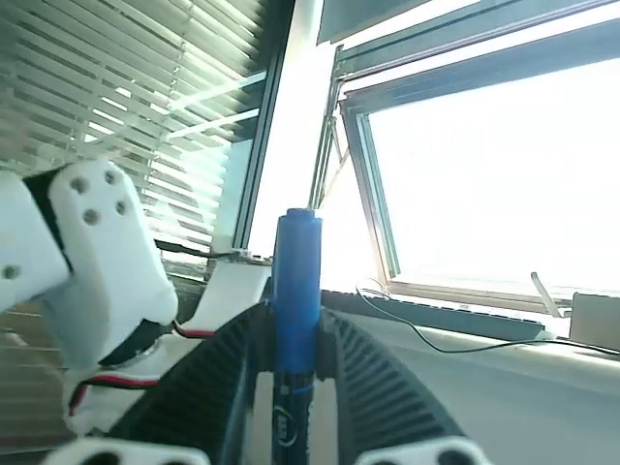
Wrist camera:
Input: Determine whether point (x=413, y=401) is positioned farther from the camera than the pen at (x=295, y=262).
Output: No.
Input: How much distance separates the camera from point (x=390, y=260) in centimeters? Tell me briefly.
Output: That's 108.1 cm.
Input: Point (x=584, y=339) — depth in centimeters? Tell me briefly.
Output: Estimated at 42.3 cm.
